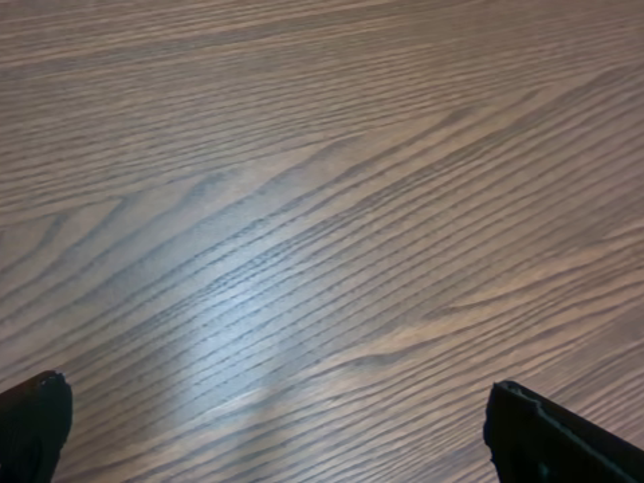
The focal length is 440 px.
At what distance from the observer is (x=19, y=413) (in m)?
0.073

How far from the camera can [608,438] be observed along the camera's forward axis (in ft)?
0.236

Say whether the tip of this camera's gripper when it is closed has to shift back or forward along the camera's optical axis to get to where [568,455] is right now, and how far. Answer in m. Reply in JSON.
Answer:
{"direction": "back", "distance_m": 0.021}

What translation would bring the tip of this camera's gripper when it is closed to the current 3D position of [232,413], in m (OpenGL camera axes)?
(-0.035, -0.052, -0.120)

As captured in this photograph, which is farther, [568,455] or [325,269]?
[325,269]

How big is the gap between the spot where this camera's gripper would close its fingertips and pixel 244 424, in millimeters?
137

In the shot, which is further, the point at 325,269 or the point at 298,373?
the point at 325,269

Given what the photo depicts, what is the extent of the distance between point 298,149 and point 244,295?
0.096 m

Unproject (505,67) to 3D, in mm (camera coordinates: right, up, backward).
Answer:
(139, 133, -345)

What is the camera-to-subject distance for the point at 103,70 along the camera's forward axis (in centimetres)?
24.0

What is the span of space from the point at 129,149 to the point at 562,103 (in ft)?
1.056

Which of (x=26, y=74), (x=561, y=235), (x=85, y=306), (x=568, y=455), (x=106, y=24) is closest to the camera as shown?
(x=568, y=455)

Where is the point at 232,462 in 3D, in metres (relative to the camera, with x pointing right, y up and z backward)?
(-0.044, -0.108, -0.209)

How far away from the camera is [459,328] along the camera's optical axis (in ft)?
0.886

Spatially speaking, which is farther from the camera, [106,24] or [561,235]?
[561,235]

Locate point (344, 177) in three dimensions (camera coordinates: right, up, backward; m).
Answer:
(0.013, 0.039, -0.273)

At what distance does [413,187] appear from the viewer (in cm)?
28.8

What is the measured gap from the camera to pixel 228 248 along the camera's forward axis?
0.776 feet

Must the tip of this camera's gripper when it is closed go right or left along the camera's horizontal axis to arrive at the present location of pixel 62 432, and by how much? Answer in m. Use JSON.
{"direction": "left", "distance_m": 0.046}

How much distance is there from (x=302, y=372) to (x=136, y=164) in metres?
0.145

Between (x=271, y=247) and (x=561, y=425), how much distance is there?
0.184 metres

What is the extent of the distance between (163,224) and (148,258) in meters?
0.020

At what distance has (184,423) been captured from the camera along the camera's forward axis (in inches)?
8.10

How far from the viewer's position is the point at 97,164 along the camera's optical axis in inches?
8.86

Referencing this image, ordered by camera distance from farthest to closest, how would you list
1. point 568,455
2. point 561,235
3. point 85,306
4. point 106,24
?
point 561,235 > point 106,24 > point 85,306 > point 568,455

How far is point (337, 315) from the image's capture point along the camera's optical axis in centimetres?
24.7

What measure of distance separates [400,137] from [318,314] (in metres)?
0.132
